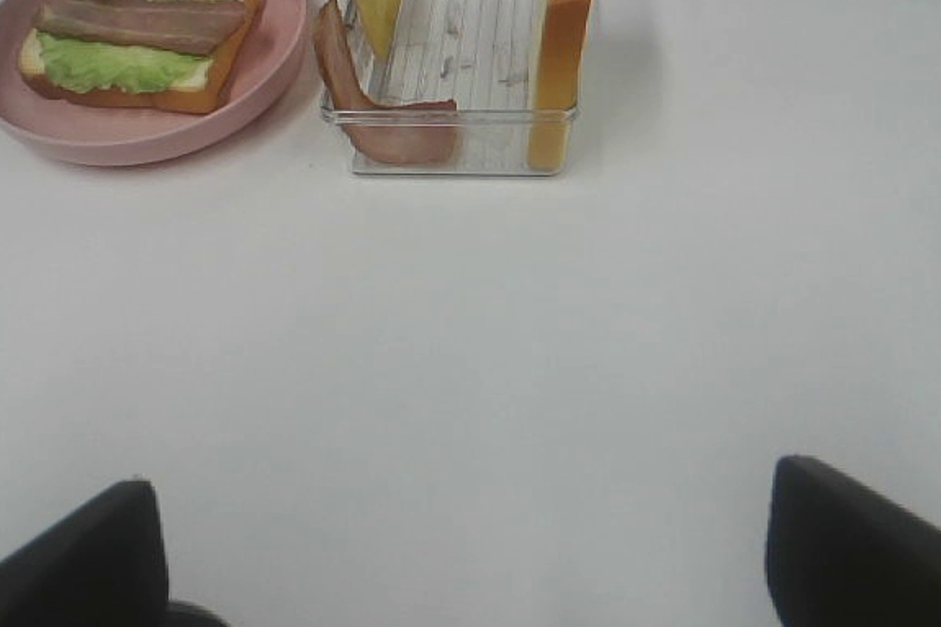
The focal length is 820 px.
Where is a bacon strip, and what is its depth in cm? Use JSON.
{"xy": [193, 27], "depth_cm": 49.4}
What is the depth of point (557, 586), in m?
0.32
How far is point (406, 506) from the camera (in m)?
0.34
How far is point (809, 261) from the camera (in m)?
0.40
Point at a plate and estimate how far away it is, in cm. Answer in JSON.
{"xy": [72, 133], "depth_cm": 47.5}
